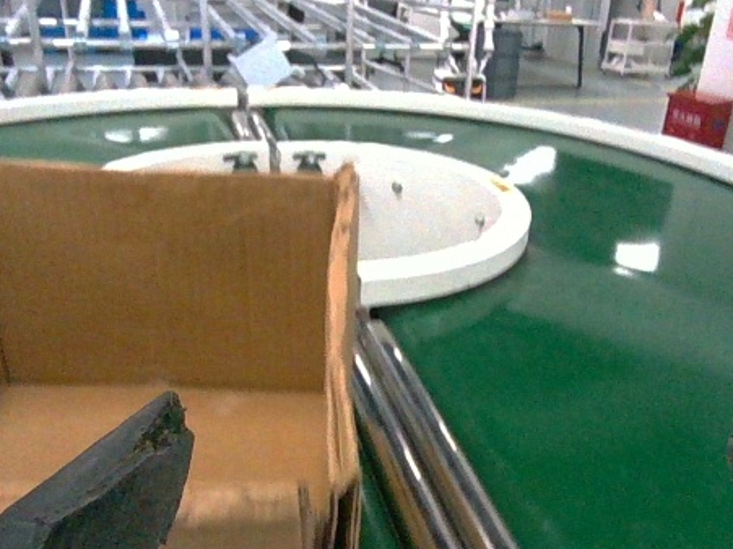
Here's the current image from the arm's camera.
depth to pixel [114, 385]: 20.5 in.
range to pixel [631, 530]: 17.2 in.
range to the shiny rail at [425, 466]: 19.0 in.
